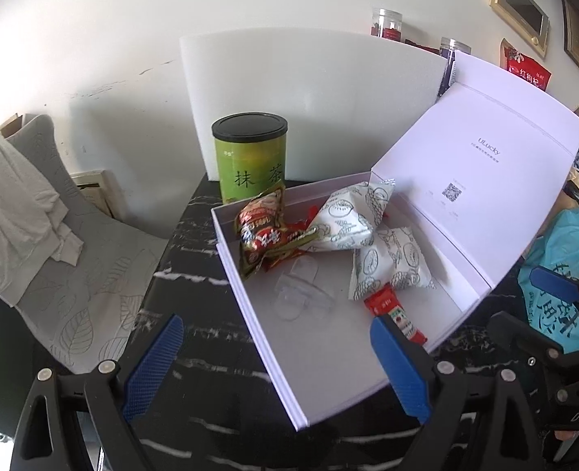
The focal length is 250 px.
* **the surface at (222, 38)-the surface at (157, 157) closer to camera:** surface at (222, 38)
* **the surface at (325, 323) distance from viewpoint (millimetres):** 226
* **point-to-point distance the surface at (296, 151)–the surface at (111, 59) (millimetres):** 541
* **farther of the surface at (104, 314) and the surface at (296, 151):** surface at (104, 314)
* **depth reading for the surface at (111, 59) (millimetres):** 380
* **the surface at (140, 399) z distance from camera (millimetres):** 61
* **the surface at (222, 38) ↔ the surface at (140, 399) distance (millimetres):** 301
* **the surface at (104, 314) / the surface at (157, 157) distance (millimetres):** 434
